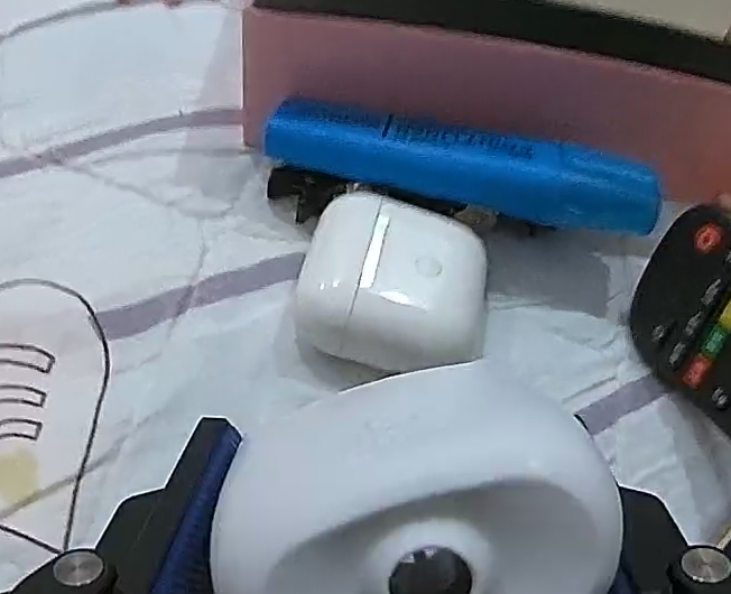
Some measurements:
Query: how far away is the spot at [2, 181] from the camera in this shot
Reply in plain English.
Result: The camera is separated from the spot at [2, 181] by 17.4 cm.
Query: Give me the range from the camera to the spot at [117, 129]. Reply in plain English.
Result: Relative to the camera, the spot at [117, 129] sits at a depth of 19.0 cm.
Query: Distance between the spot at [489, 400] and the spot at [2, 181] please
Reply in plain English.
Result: The real-world distance between the spot at [489, 400] and the spot at [2, 181] is approximately 15.4 cm.
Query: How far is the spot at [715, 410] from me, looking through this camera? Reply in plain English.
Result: The photo places the spot at [715, 410] at a depth of 14.9 cm.
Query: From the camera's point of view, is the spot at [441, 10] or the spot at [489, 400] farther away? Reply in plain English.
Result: For the spot at [489, 400] versus the spot at [441, 10], the deeper object is the spot at [441, 10].
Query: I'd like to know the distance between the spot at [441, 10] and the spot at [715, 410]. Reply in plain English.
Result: In the real scene, the spot at [441, 10] and the spot at [715, 410] are separated by 11.8 cm, point to point.
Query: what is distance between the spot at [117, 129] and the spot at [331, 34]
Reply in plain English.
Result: The vector from the spot at [117, 129] to the spot at [331, 34] has a length of 7.1 cm.
